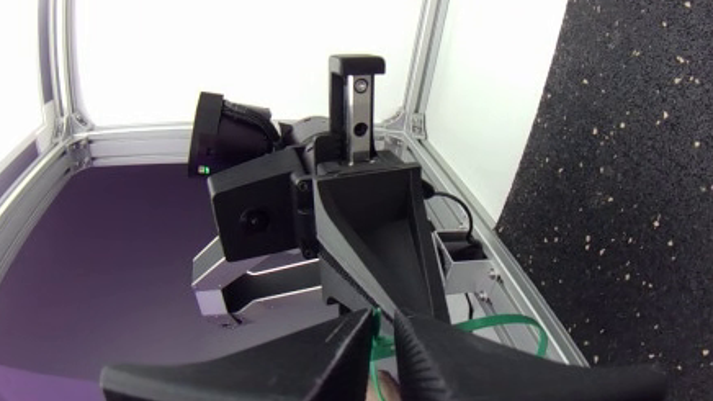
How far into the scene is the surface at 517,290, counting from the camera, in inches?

Approx. 15.4 inches

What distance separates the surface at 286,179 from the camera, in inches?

Approx. 7.4 inches

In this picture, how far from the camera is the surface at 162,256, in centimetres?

Approx. 149.0 centimetres

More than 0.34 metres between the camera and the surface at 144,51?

Yes

